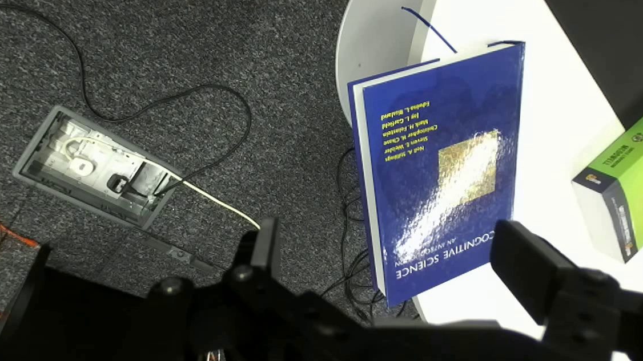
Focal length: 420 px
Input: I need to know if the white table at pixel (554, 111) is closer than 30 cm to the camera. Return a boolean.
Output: false
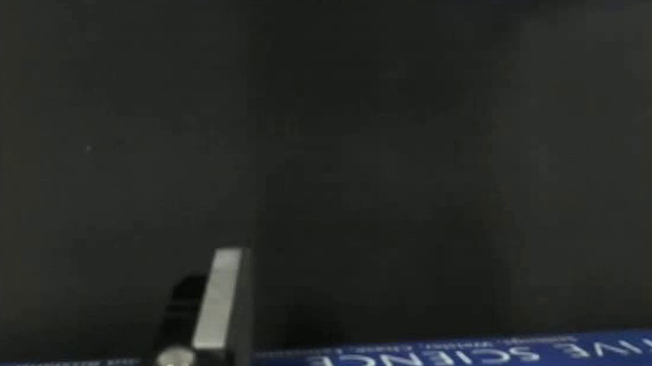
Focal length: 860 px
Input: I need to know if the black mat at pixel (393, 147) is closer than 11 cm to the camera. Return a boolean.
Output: false
